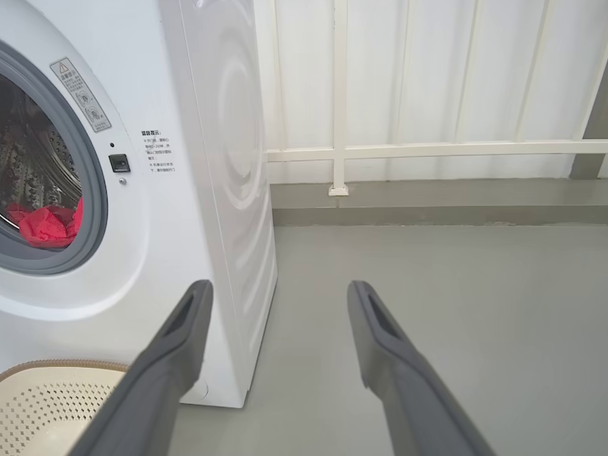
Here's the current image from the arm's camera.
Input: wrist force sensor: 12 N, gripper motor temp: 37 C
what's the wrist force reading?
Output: The wrist force sensor reads 12 N.
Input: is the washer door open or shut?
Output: The washer door is open.
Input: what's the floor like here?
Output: Smooth grey floor
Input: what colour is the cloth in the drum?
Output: Red
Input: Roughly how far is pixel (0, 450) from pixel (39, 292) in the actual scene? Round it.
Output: About 0.28 m apart.
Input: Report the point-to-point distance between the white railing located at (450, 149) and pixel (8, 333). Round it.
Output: The distance is about 1.37 m.
